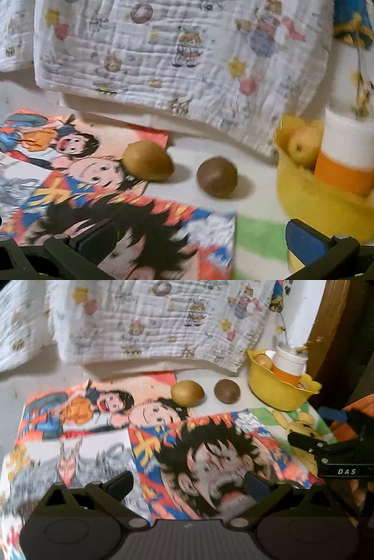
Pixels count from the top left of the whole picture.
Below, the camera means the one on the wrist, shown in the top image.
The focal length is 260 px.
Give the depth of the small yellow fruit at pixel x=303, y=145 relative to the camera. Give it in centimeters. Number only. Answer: 31.9
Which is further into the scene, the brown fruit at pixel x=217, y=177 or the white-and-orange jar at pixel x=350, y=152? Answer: brown fruit
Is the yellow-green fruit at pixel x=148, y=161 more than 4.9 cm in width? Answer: yes
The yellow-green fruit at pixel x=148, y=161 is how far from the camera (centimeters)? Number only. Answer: 34.2
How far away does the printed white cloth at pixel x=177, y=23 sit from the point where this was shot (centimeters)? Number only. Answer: 33.7
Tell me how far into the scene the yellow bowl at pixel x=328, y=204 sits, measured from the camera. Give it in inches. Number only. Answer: 9.6
